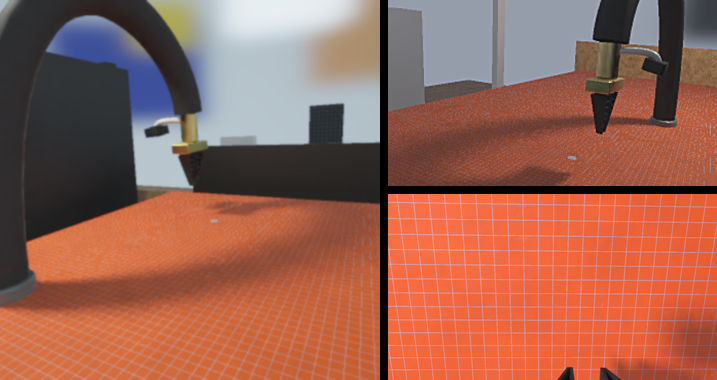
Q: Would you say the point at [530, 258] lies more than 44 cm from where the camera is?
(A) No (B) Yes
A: (A)
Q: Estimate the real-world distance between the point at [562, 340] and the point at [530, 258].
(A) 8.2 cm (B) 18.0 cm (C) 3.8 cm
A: (A)
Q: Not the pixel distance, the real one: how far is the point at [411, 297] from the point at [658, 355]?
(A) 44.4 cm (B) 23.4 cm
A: (B)
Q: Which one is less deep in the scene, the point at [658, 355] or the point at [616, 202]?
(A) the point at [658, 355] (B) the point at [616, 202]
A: (B)
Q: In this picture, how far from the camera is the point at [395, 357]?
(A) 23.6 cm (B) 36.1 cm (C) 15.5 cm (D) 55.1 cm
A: (A)
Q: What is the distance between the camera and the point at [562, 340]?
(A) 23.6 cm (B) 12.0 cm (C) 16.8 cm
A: (A)
